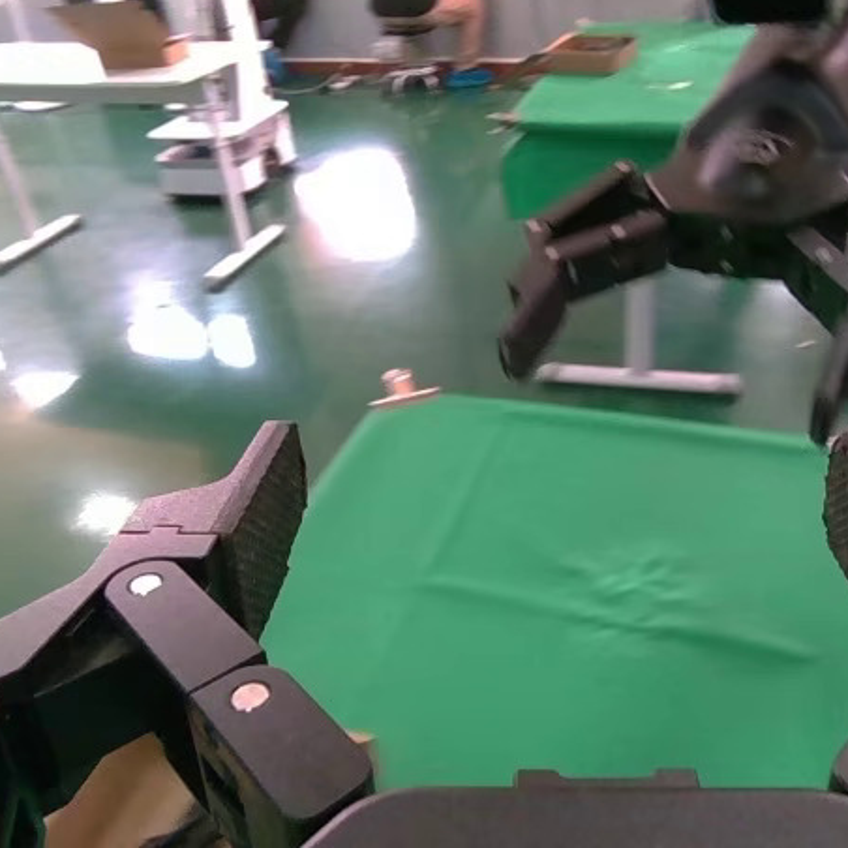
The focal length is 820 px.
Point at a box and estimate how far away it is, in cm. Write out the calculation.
Location: (119, 27)
Endpoints: (118, 2), (118, 70)
Span in pixels = 70 - 2 = 68 px
Physical span ≈ 22.2 cm
Distance from the camera = focal length × physical span / span in pixels = 820 × 22.2 / 68 = 267.7 cm
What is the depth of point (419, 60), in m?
5.119
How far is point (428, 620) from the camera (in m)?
0.702
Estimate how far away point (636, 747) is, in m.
0.598
